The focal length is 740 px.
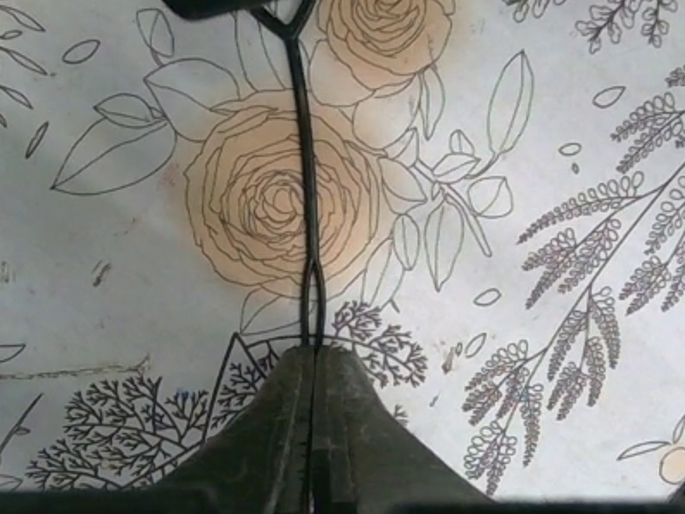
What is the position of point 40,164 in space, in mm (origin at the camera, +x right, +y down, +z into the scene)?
(-58, -18, 143)

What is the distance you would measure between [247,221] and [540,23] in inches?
2.78

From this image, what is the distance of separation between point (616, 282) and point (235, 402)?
84 mm

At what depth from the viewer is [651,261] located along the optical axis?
15.7 centimetres

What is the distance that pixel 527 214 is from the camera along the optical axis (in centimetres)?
15.3

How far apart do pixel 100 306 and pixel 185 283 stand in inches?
0.68

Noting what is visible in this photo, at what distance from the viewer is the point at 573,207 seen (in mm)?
154

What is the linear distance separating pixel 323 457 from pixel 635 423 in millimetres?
99

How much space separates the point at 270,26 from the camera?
14.4cm

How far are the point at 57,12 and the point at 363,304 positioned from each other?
0.267ft

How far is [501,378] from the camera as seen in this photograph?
0.16m

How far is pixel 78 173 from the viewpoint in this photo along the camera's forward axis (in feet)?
0.47

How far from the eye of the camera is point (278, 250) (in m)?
0.15

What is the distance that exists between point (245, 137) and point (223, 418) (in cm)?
5.7

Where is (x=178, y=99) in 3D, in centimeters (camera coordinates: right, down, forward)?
(-3.2, -3.1, 14.4)

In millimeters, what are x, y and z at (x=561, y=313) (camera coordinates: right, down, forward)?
(46, 12, 156)

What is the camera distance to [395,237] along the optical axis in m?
0.15

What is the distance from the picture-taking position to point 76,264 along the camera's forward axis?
0.476 ft
